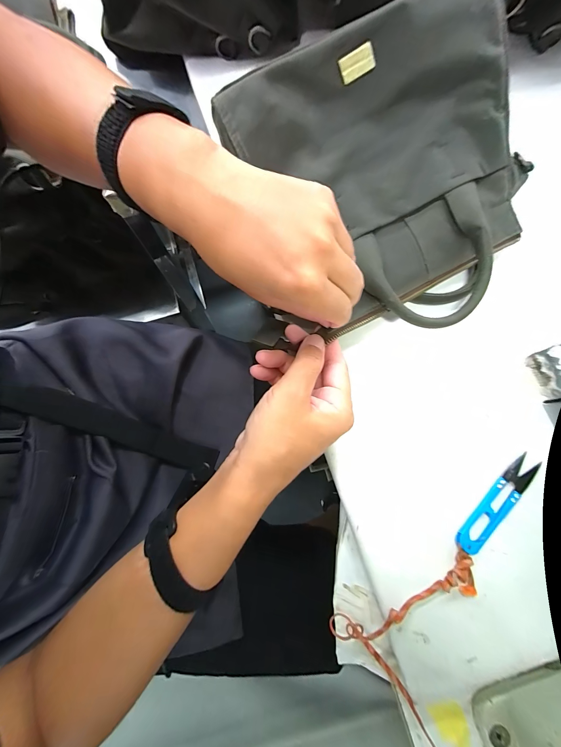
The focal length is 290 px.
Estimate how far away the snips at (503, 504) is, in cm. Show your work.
Opposite edges: (539, 462), (468, 555)
Physical span ≈ 9.8 cm
Span in pixels = √((539 − 468)² + (555 − 462)²) = 117 px
Depth = focal length × physical span ÷ span in pixels = 290 × 9.8 ÷ 117 = 24.3 cm
